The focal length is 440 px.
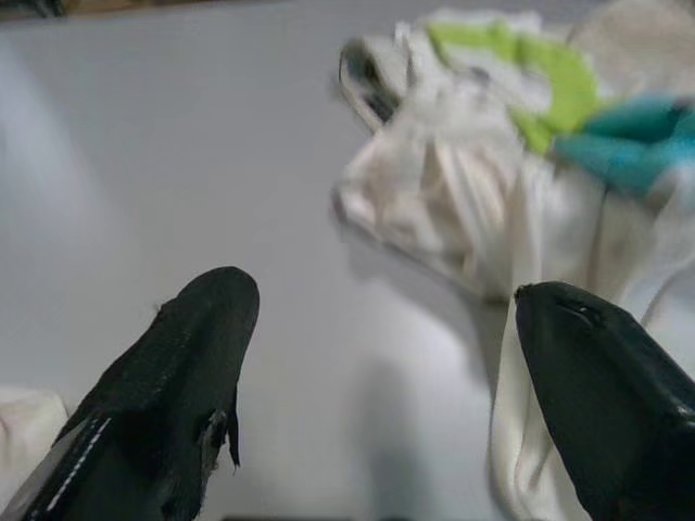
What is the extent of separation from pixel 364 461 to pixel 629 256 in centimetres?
10.8

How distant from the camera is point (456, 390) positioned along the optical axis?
0.159 m

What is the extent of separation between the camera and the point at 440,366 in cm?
16.7

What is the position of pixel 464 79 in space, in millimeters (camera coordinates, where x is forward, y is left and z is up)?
(294, -75, 122)

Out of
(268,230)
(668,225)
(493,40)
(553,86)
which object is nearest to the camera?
(668,225)

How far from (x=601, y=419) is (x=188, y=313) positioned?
0.070 meters

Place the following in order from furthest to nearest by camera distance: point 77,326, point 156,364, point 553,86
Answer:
point 553,86 → point 77,326 → point 156,364

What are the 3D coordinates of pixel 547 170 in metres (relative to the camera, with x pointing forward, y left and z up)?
(0.186, -0.083, 0.038)

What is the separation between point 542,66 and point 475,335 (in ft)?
0.735

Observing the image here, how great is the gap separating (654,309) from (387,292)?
9.7 centimetres

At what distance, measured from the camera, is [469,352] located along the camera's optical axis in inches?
6.73

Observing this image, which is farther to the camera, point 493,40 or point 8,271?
point 493,40

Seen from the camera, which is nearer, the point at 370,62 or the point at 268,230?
the point at 268,230

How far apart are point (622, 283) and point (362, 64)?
0.287 m

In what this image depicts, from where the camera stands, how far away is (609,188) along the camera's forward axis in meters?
0.166

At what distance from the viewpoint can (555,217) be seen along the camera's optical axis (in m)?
0.165

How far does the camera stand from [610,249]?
6.00 inches

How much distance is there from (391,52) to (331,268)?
0.700 ft

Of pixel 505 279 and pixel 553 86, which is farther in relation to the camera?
pixel 553 86

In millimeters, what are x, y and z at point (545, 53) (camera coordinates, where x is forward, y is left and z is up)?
(323, -143, 153)

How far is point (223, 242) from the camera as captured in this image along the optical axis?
0.693ft

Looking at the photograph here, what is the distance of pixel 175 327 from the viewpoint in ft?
0.236

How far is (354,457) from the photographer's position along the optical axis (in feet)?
0.466
